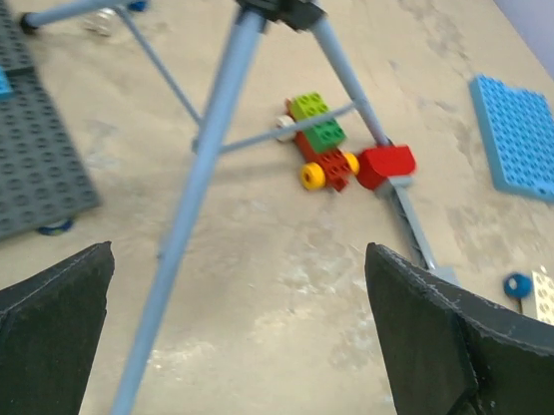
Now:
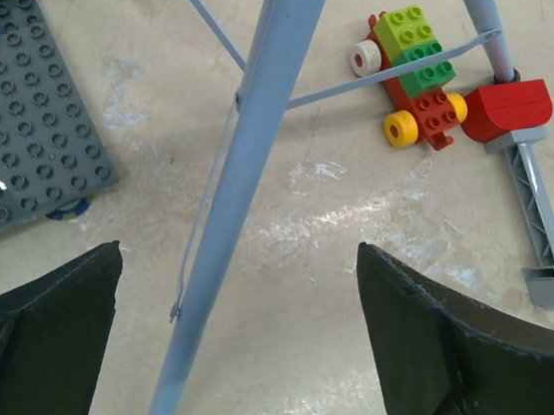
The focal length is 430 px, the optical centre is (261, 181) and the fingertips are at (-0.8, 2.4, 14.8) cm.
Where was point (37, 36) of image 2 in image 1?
[41, 100]
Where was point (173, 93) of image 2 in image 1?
[141, 147]
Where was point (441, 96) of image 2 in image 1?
[338, 152]
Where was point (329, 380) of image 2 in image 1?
[268, 365]
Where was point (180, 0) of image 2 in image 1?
[147, 83]
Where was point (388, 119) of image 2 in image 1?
[302, 169]
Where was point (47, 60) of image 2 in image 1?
[48, 116]
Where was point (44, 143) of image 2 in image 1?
[43, 173]
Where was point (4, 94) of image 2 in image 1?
[13, 137]
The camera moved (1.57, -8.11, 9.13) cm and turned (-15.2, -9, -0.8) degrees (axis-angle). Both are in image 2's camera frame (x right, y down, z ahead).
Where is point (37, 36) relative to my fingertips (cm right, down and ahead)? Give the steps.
Match in image 1: (41, 100)
Lens distortion: small
Corrected for the turn = (41, 100) rotated by (15.2, 9, 0.8) degrees = (108, -20)
Shift in x = 108 - 37 = 71 px
Pixels from centre = 108 - 261 = -153 px
Depth = (focal length · move right - pixels from centre · move ahead) / shift = (430 · 1.57 - (-153) · 9.13) / 71 = (675.1 - (-1396.89)) / 71 = 2071.99 / 71 = 29.2 cm
Right of the camera ≈ -15.3 cm
Down from the camera ≈ -10.0 cm
Offset = (right, down, depth) - fingertips = (-15.3, -10.0, 29.2) - (-0.8, 2.4, 14.8) = (-14.5, -12.4, 14.4) cm
Between the fingers? no
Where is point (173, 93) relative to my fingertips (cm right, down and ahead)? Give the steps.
Match in image 1: (141, 147)
Lens distortion: small
Corrected for the turn = (141, 147) rotated by (15.2, 9, 0.8) degrees = (208, 28)
Shift in y = 28 - 93 = -65 px
Pixels from centre = 28 - 181 = -153 px
Depth = (focal length · move down - pixels from centre · move ahead) / shift = (430 · (-8.11) - (-153) · 9.13) / (-65) = (-3487.3 - (-1396.89)) / (-65) = -2090.41 / (-65) = 32.2 cm
Right of the camera = (x - centre x) · depth / focal length = (173 - 261) · 32.2 / 430 = -6.6 cm
Down from the camera = (y - centre y) · depth / focal length = (93 - 181) · 32.2 / 430 = -6.6 cm
Offset = (right, down, depth) - fingertips = (-6.6, -6.6, 32.2) - (-0.8, 2.4, 14.8) = (-5.8, -9.0, 17.4) cm
Between the fingers? no
